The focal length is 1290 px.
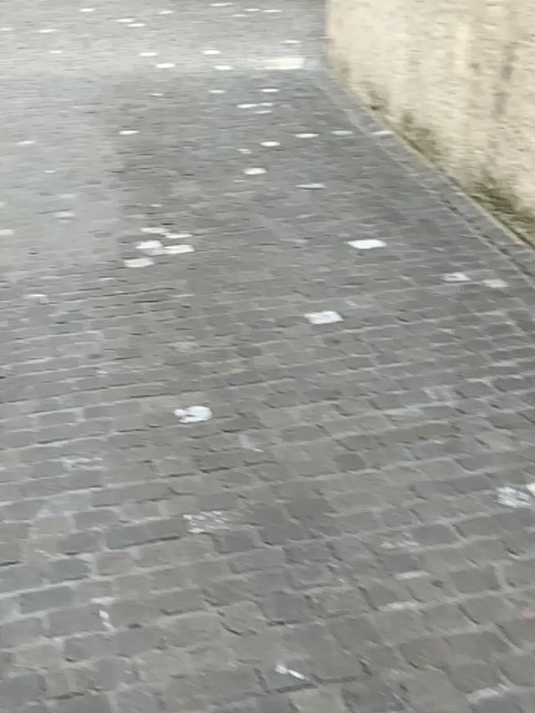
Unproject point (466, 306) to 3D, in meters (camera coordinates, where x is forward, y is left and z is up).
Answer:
(4.41, -0.68, 0.17)

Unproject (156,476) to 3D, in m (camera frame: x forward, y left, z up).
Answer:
(3.32, 0.28, -0.31)

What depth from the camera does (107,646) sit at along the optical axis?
2.60m

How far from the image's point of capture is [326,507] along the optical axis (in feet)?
10.2

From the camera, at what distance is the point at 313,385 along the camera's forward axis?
383 cm

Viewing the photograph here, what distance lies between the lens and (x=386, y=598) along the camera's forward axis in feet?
8.94

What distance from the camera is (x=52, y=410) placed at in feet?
12.3

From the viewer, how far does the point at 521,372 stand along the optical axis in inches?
152

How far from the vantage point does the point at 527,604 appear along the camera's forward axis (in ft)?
8.77

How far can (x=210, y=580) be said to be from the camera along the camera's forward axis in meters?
2.83

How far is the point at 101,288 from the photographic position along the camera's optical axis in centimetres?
469
